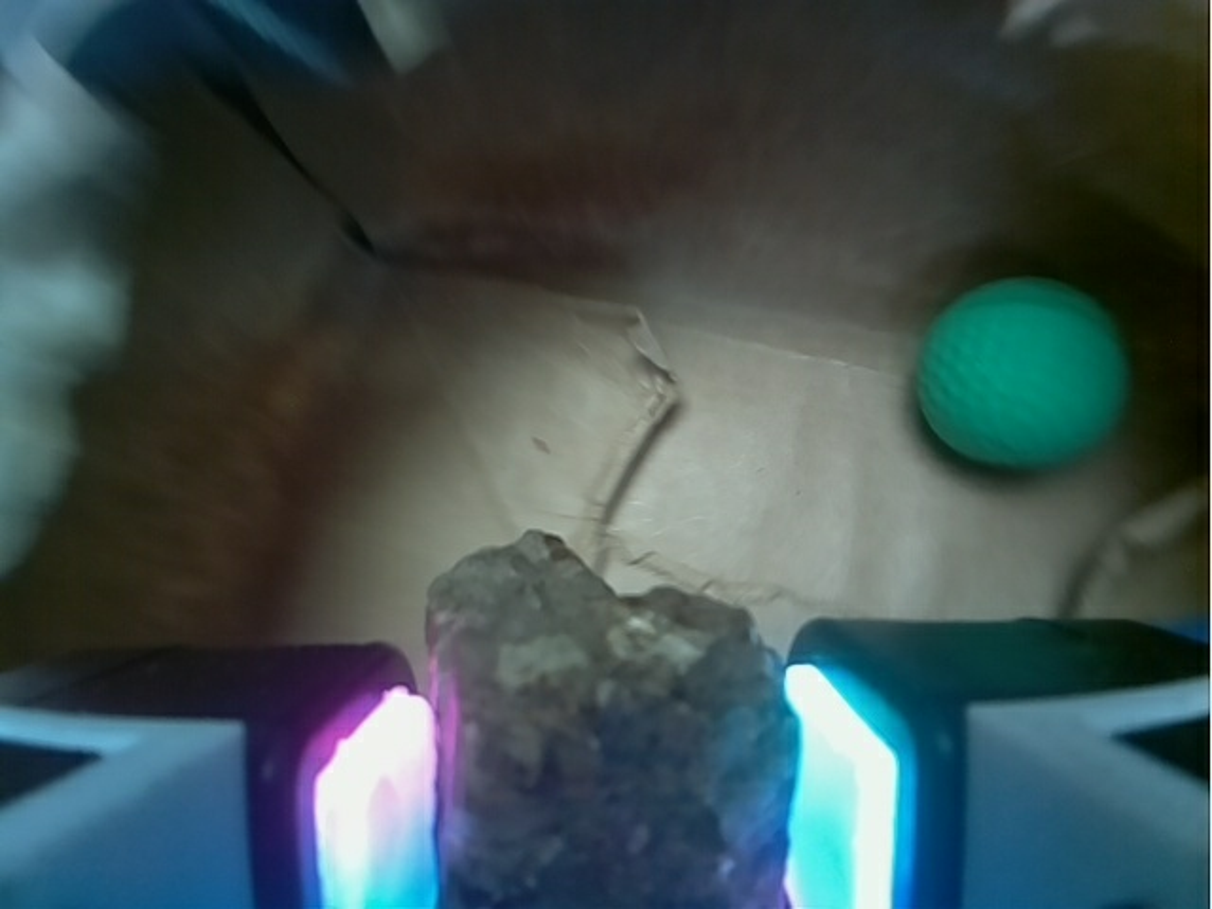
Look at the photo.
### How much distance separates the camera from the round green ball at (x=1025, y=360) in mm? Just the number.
117

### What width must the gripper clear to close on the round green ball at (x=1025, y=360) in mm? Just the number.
39

